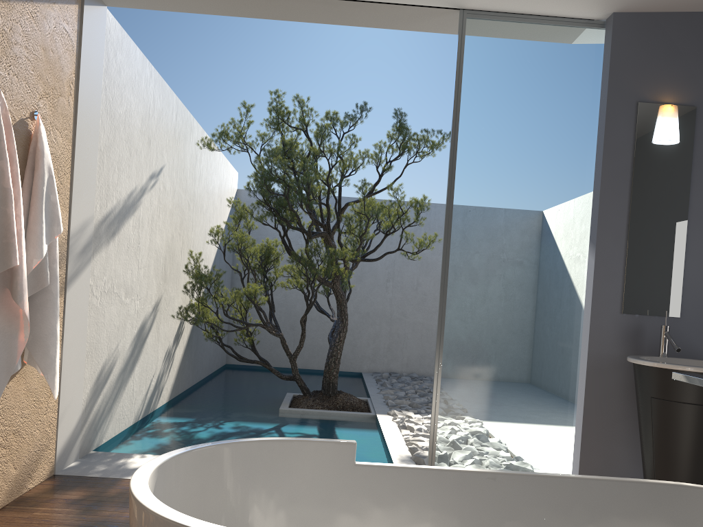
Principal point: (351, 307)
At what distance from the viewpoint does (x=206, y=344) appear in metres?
7.94

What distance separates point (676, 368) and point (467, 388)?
3.87 ft

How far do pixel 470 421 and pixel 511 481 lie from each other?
1.71 m

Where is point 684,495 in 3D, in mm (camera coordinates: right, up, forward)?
(1138, -642, 2078)

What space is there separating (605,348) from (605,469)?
2.41ft

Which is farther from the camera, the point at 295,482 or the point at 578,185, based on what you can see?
the point at 578,185

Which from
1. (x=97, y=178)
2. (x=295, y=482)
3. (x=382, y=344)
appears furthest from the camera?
(x=382, y=344)

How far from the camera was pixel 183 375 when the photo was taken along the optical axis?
6.81 m

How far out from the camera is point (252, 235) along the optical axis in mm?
9535

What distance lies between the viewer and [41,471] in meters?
3.52

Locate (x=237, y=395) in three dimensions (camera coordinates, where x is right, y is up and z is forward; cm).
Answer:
(-133, -103, 711)

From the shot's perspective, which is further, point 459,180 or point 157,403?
point 157,403

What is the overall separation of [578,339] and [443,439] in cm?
104

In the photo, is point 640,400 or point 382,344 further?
point 382,344

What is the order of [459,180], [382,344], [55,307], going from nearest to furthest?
1. [55,307]
2. [459,180]
3. [382,344]

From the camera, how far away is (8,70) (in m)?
2.90

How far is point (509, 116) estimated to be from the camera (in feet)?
12.3

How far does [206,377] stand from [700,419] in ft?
20.5

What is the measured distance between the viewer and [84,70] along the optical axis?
371cm

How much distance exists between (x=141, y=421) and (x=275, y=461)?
3.74 meters

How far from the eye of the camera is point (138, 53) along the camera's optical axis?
184 inches

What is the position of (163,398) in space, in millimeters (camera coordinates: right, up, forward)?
(-1869, -901, 6024)

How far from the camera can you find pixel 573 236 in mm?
3763
